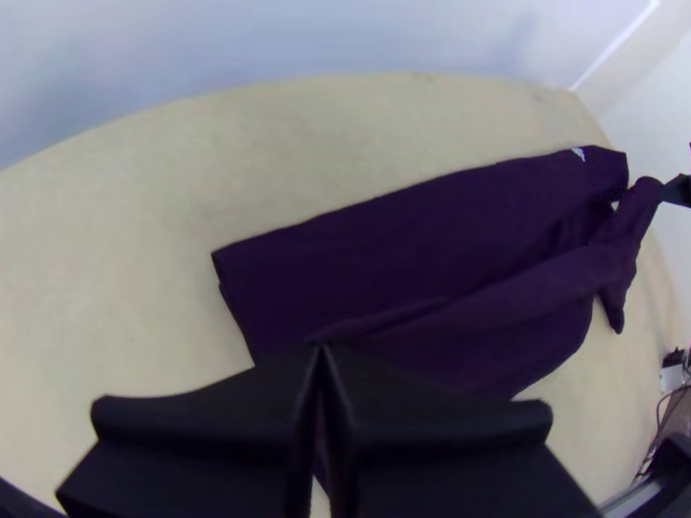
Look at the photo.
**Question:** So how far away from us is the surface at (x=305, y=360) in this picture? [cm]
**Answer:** Looks like 8.0 cm.

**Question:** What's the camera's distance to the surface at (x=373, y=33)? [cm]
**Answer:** It's about 39.5 cm away.

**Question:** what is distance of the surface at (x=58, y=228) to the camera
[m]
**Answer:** 0.200 m, roughly.

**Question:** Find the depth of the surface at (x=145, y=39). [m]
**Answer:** Depth: 0.245 m.

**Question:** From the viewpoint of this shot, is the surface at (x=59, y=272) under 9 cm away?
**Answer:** Nope

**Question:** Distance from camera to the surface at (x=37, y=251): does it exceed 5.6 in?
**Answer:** Yep

